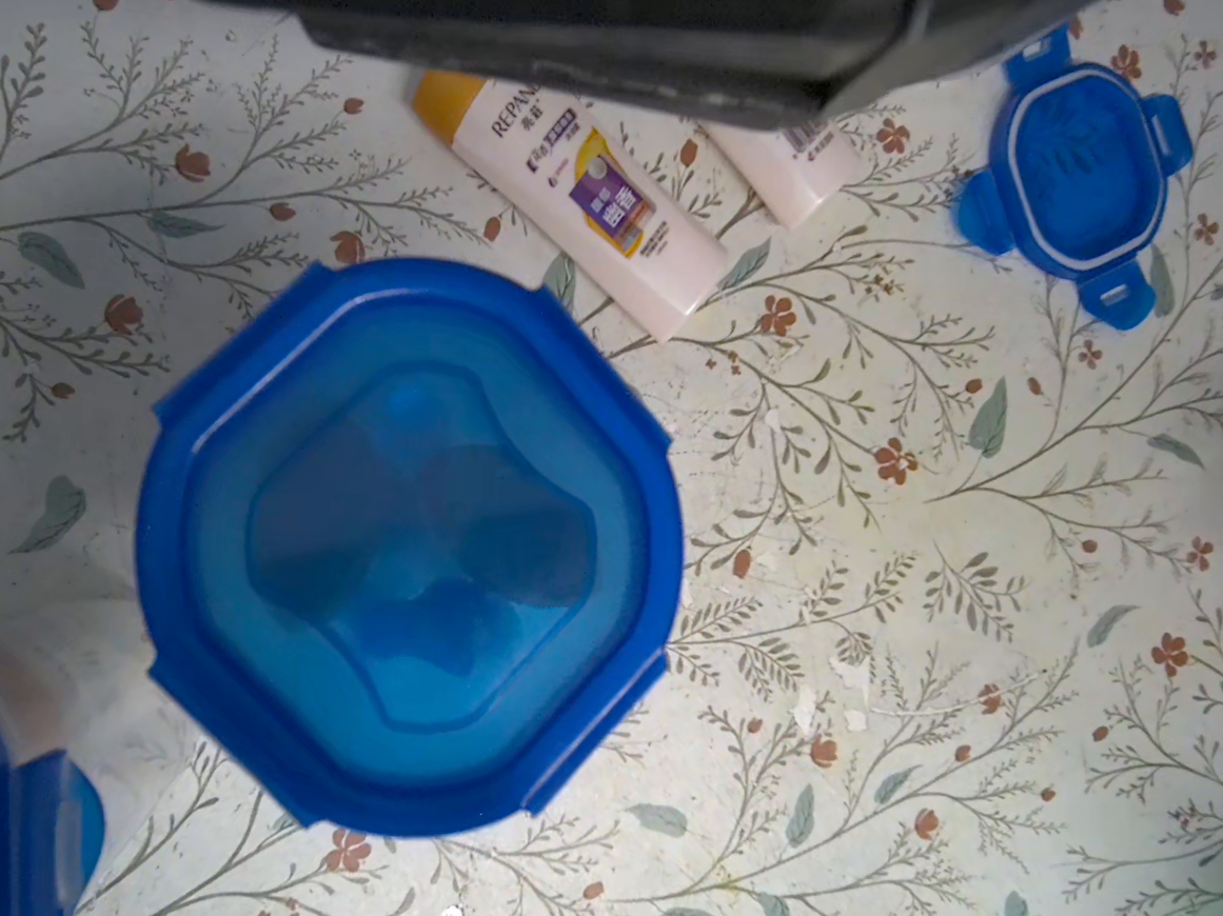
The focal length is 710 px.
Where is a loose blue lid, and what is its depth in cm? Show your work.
Position in the image: (1073, 180)
Edges: (1032, 264), (1136, 92)
Apparent span = √((1136 − 1032)² + (264 − 92)²) = 201 px
Physical span ≈ 9.0 cm
Distance = focal length × physical span / apparent span = 710 × 9.0 / 201 = 31.8 cm
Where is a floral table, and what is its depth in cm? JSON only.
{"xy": [941, 582], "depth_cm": 29.7}
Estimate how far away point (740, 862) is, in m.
0.278
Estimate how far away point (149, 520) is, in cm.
10.1
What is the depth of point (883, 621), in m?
0.292
